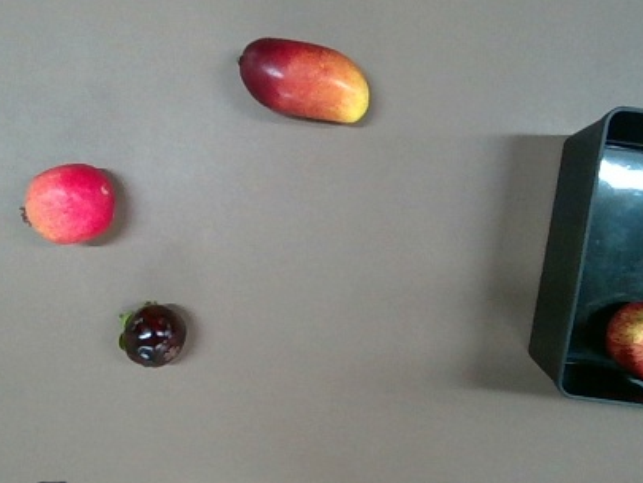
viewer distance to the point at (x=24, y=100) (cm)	60
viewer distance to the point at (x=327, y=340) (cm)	62
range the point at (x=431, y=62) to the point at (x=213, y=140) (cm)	22
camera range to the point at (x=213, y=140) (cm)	60
